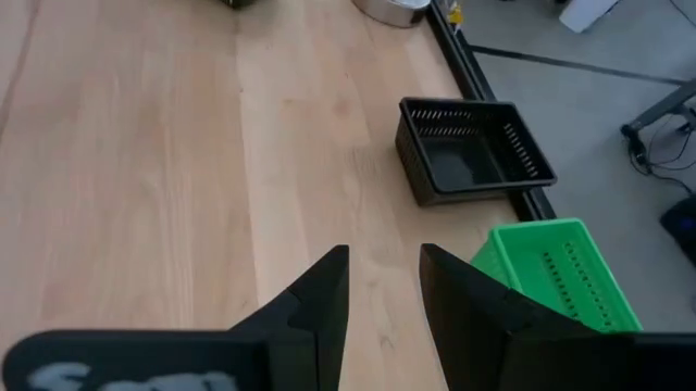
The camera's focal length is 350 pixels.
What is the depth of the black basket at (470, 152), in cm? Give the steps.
Actual size ≈ 15.5 cm
Opposite edges: (399, 153), (531, 136)
Size in the image = √((531 - 399)² + (153 - 136)²) = 133 px
Depth = focal length × actual size / size in the image = 350 × 15.5 / 133 = 40.8 cm
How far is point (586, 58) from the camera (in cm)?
251.1
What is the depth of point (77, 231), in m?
0.26
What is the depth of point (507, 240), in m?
0.33
